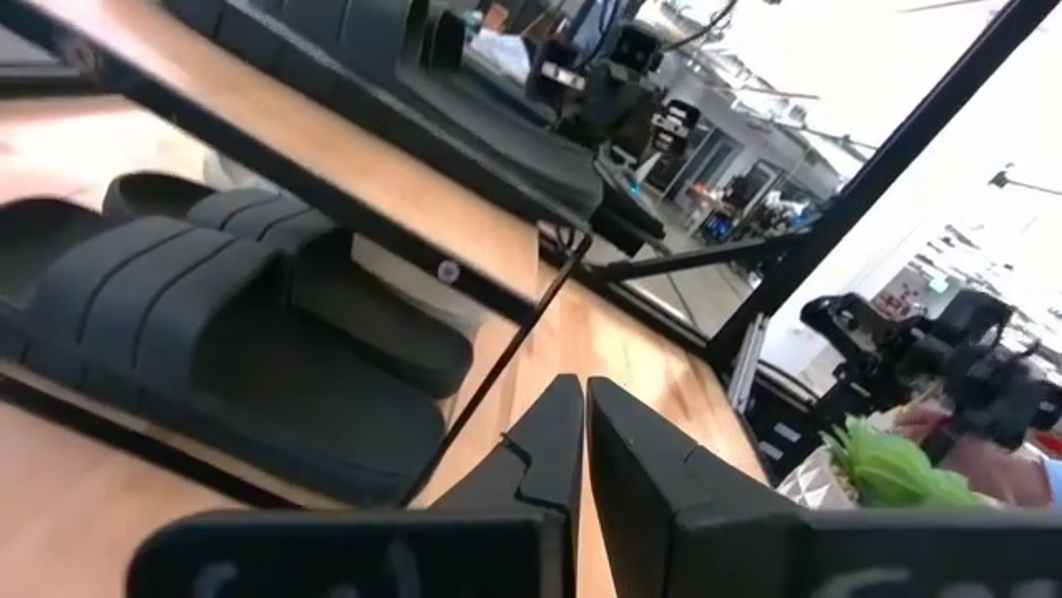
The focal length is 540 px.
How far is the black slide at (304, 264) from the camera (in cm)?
33.2
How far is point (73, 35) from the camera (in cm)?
15.1
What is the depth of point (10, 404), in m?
0.19
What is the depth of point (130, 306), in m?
0.22
